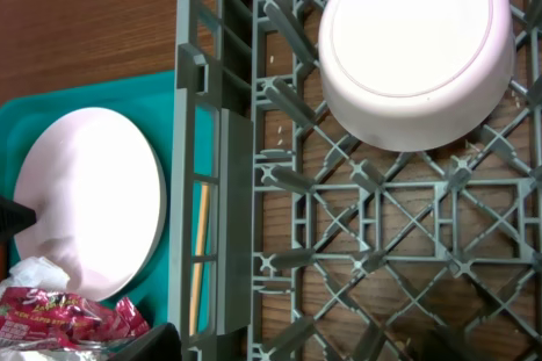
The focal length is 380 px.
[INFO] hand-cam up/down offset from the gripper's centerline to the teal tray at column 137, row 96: 0.017 metres up
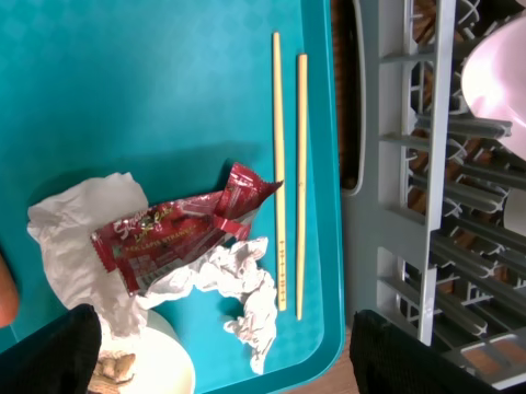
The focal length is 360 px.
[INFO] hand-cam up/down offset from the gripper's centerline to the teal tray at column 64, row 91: 0.031 metres up
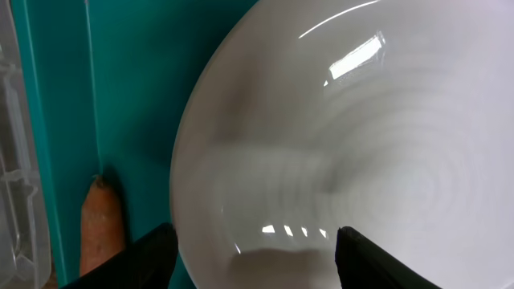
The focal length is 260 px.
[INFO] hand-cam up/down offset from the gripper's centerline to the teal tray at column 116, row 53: 0.060 metres up
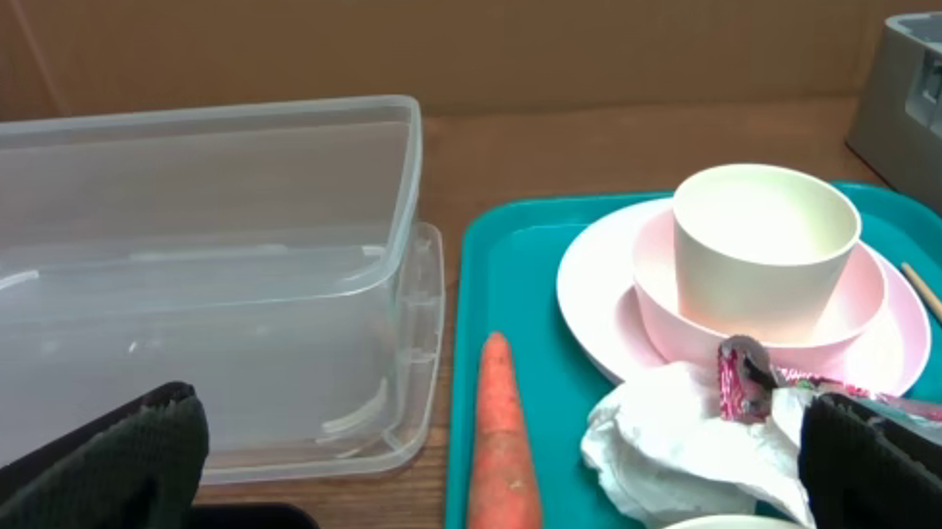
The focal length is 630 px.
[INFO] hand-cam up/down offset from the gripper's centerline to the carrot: 0.127 metres down
